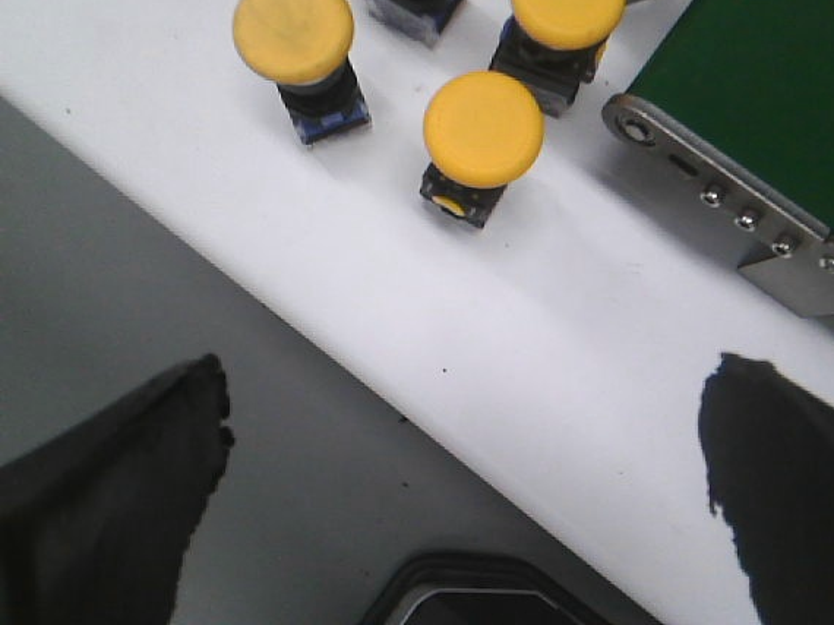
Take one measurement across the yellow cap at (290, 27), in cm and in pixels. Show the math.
Actual span ≈ 3.7 cm
Edges: (233, 27), (353, 27)
Apparent span = 353 - 233 = 120 px
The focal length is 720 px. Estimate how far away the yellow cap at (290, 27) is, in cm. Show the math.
Distance from the camera = focal length × actual span / apparent span = 720 × 3.7 / 120 = 22.2 cm
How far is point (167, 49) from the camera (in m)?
0.301
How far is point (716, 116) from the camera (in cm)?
23.3
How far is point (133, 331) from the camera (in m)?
1.017
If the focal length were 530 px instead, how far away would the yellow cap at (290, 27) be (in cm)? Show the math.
Distance from the camera = focal length × actual span / apparent span = 530 × 3.7 / 120 = 16.3 cm
